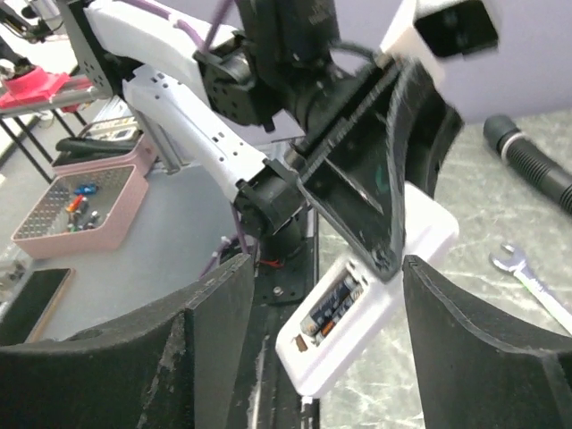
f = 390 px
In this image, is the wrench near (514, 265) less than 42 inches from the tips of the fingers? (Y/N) Y
